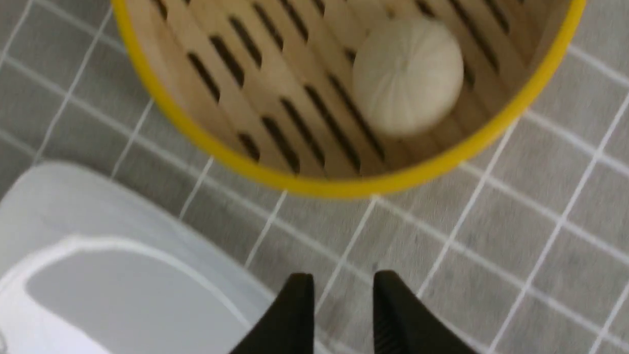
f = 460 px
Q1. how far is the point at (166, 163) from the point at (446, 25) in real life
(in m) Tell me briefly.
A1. From the point at (446, 25) to the point at (166, 163) it is 0.186 meters.

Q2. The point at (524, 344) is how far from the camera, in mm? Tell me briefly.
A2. The z-distance from the camera to the point at (524, 344) is 264 millimeters.

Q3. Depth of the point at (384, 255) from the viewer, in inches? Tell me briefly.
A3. From the lens, the point at (384, 255) is about 10.8 inches away.

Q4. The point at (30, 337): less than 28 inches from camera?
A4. yep

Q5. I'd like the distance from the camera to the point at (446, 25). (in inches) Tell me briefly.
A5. Relative to the camera, the point at (446, 25) sits at a depth of 9.9 inches.

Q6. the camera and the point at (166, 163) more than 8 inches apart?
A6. yep

